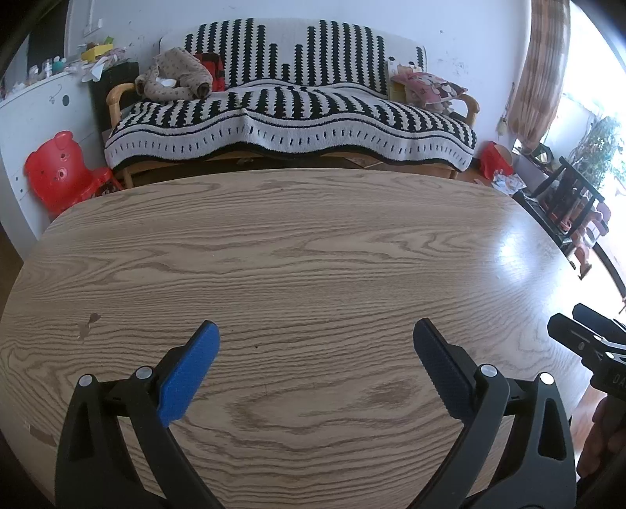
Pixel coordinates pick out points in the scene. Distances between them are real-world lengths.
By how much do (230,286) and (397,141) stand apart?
86.7 cm

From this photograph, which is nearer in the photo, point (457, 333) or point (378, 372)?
point (378, 372)

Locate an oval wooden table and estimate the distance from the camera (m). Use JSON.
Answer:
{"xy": [313, 251], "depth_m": 0.280}

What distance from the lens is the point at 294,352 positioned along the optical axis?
195 mm

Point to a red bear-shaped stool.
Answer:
(59, 172)

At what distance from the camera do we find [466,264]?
0.947ft

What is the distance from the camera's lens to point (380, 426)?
15.3 centimetres

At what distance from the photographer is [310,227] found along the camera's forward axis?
309 millimetres

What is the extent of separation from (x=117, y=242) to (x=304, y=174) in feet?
1.072

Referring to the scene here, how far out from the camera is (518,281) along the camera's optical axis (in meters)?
0.274

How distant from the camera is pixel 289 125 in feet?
2.471

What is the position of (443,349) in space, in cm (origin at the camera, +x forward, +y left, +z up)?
(8.1, -5.1, -3.8)

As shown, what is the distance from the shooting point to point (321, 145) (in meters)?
0.823

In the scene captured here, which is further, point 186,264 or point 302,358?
point 186,264

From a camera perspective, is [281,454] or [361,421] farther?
[361,421]

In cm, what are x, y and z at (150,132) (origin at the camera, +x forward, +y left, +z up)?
(65.3, 60.5, 44.7)

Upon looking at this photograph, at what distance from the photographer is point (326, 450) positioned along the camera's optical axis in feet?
0.452

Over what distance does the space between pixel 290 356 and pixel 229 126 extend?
2.589 feet

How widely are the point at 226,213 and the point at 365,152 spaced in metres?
0.721

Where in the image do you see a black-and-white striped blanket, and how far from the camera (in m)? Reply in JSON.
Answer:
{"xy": [290, 118], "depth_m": 0.742}

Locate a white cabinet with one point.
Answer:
(31, 118)
